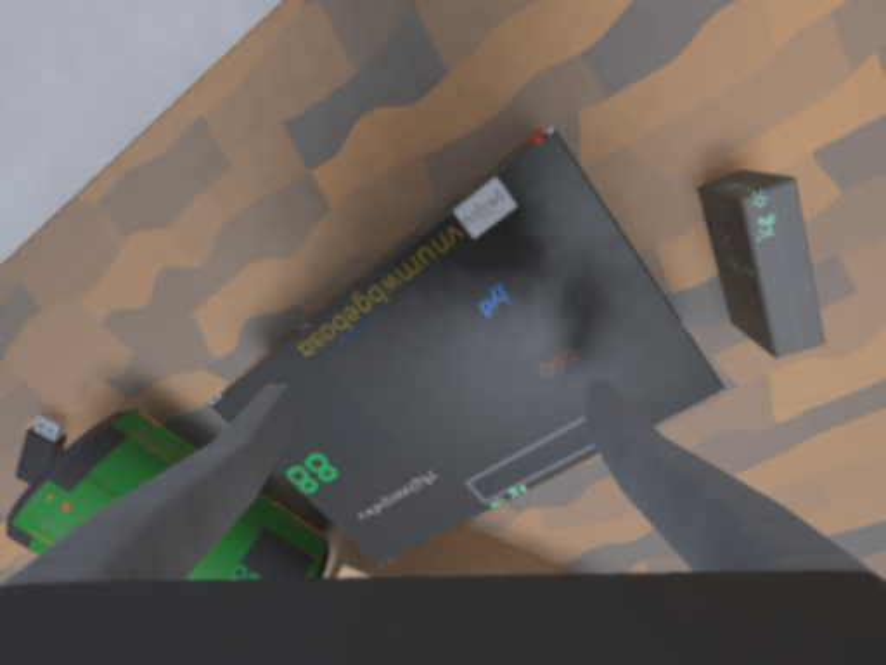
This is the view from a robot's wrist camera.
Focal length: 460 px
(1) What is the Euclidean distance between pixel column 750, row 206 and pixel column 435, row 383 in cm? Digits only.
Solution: 10.9
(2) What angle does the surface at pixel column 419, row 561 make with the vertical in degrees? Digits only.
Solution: 0
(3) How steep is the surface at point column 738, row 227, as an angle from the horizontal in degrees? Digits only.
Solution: 90
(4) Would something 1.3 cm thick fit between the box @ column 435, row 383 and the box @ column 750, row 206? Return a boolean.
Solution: True
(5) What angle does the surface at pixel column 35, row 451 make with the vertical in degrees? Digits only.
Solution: 90
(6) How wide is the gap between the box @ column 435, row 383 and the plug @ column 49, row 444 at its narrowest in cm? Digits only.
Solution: 12.5
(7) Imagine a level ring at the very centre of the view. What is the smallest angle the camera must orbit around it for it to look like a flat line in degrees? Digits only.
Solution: 66
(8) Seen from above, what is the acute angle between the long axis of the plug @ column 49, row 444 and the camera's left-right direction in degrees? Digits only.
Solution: 58
